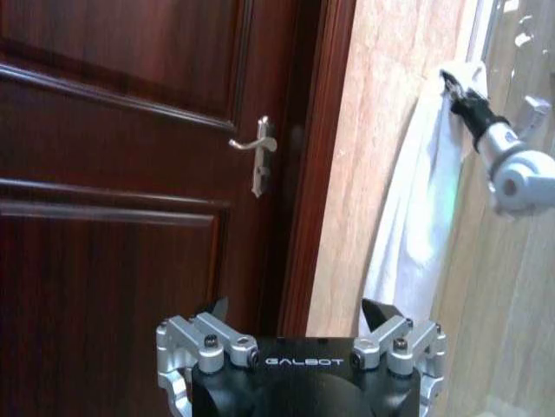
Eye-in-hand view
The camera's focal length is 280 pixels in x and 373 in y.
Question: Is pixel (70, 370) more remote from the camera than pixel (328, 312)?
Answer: no

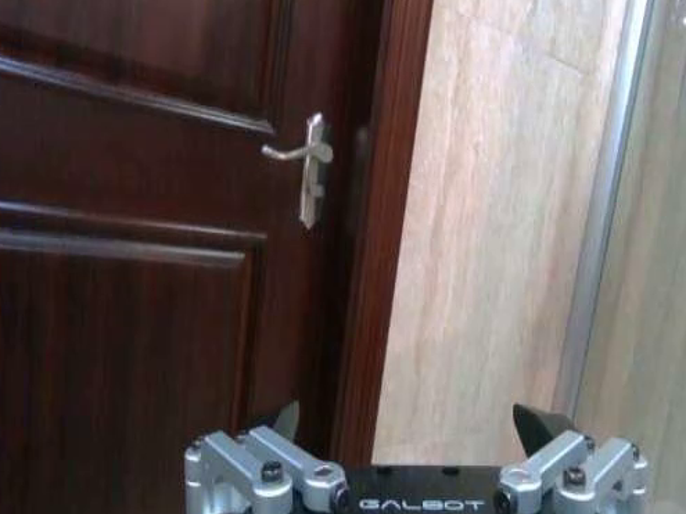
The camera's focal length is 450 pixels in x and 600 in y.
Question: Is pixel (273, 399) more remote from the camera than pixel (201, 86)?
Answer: yes

